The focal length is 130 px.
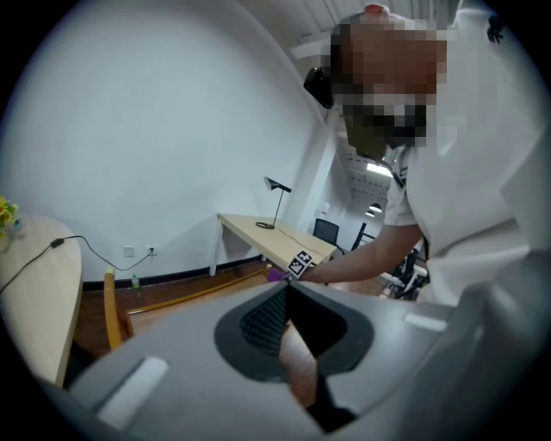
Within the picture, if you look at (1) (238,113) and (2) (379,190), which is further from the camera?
(2) (379,190)

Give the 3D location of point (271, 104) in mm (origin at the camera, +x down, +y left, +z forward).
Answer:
(-1195, 59, 1100)

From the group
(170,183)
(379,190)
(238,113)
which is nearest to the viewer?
(170,183)

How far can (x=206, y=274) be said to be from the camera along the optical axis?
1.228m

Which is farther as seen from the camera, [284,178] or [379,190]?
[379,190]

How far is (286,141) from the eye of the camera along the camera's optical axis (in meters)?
1.476

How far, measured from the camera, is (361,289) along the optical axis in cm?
207.9

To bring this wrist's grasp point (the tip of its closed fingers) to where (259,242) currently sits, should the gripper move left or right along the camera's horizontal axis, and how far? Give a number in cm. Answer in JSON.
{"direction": "left", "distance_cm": 12.5}

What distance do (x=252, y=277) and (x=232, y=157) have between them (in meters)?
0.991

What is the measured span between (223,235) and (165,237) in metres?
0.544

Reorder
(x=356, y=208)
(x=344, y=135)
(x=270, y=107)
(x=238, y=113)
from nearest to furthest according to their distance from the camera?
(x=238, y=113)
(x=270, y=107)
(x=344, y=135)
(x=356, y=208)

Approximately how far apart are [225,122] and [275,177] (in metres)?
0.839

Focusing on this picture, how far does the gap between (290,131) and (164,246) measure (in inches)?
71.80

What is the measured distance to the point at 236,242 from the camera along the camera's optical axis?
4.738 ft

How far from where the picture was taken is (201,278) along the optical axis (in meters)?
1.151

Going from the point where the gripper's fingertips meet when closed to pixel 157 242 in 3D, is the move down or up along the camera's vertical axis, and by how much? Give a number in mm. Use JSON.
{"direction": "down", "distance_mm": 132}

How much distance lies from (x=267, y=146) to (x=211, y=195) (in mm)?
780

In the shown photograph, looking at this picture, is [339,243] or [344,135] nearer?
[344,135]

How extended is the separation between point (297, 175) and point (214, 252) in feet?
5.093

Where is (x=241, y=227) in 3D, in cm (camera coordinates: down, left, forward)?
(7.2, 28.1, 99.9)

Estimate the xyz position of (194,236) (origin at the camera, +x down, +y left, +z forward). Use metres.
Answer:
(0.157, 0.736, 1.032)

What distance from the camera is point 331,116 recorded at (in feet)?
5.861

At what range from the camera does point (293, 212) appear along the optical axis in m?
2.056

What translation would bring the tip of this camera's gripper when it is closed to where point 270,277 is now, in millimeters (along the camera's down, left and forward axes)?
(214, 37, 447)

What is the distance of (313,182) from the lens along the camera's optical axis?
1.923 m

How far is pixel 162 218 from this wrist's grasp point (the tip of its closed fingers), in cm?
109.2

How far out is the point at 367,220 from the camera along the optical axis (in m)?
5.136
